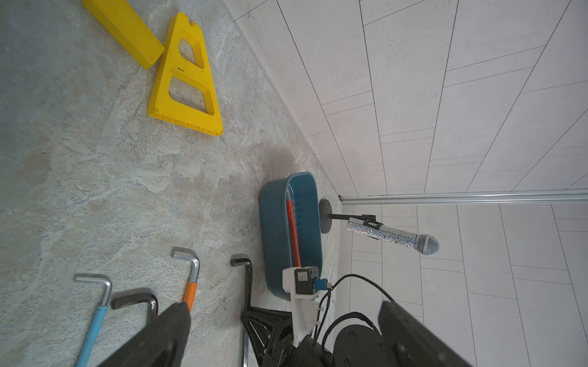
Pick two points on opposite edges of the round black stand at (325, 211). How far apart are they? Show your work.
True span ≈ 11.0 cm
Edge pixels: (324, 198), (327, 232)
Span in the image = sqrt((327 - 324)^2 + (232 - 198)^2) = 34 px
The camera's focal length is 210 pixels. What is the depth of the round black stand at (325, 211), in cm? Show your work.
Depth = focal length * true span / span in the image = 210 * 11.0 / 34 = 67.9 cm
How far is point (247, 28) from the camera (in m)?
0.38
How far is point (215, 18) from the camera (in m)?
0.31
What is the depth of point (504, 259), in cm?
68.0
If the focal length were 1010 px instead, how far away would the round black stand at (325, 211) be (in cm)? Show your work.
Depth = focal length * true span / span in the image = 1010 * 11.0 / 34 = 326.8 cm
